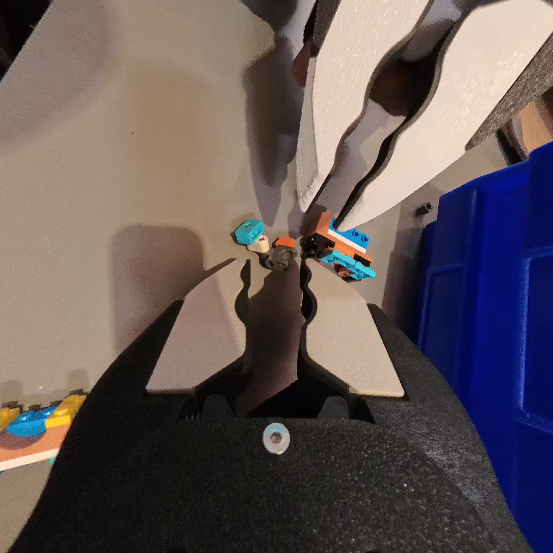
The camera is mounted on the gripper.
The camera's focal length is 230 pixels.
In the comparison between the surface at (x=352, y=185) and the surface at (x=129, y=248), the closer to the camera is the surface at (x=129, y=248).
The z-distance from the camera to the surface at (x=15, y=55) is 14 cm.
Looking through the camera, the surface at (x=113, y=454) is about 5 cm away.
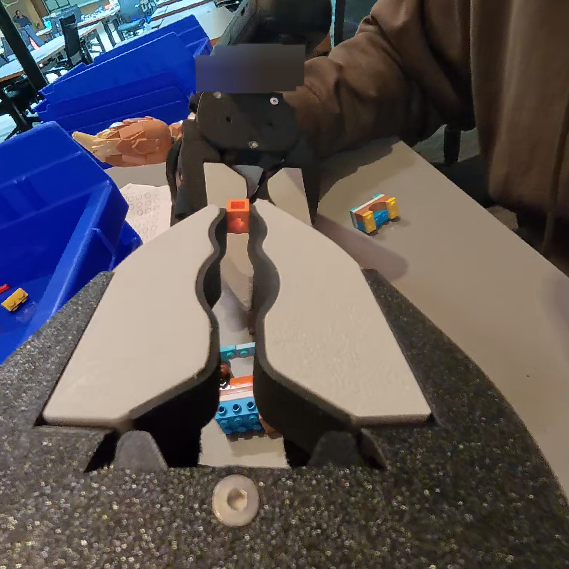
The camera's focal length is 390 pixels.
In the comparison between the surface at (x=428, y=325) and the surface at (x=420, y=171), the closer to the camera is the surface at (x=428, y=325).
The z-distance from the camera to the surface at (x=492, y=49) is 31 cm.
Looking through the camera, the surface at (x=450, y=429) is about 7 cm away.
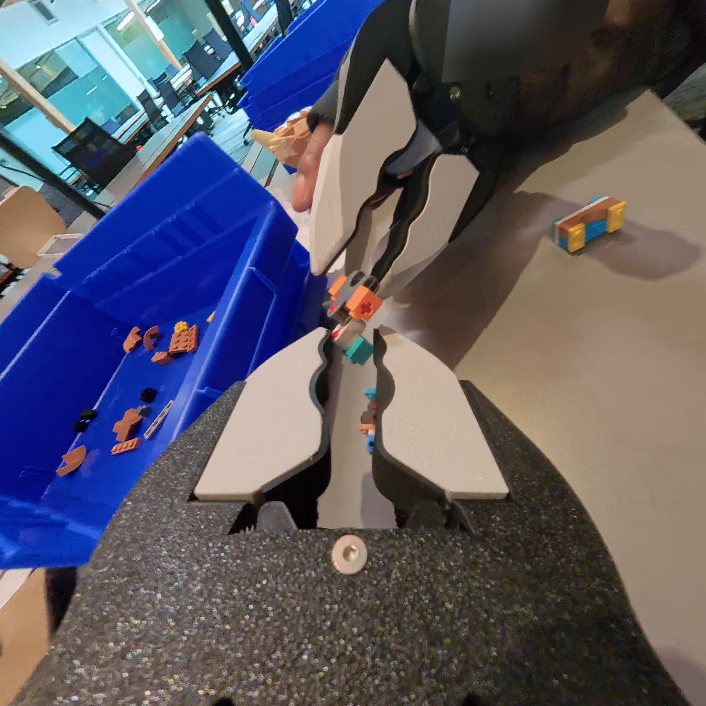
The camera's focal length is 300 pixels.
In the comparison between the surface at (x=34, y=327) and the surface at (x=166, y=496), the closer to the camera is the surface at (x=166, y=496).
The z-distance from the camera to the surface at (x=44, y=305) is 31 cm.
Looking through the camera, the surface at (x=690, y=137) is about 20 cm away.
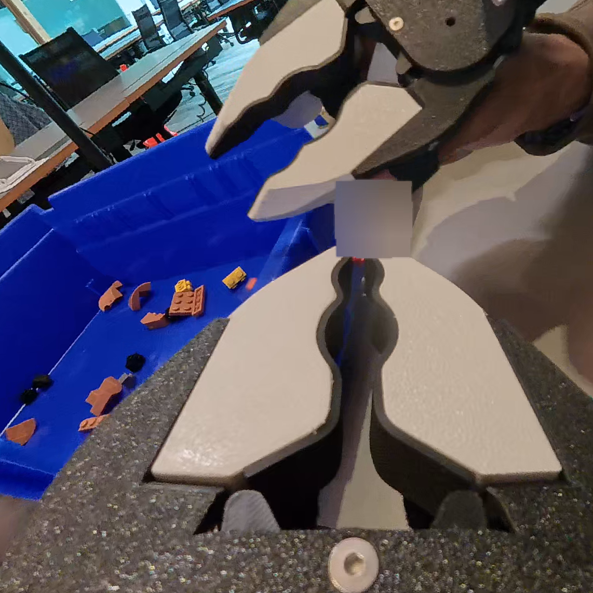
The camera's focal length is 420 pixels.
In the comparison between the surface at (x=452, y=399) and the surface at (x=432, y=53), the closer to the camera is the surface at (x=452, y=399).
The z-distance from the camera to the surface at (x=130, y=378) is 31 cm.
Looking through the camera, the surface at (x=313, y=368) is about 8 cm away.
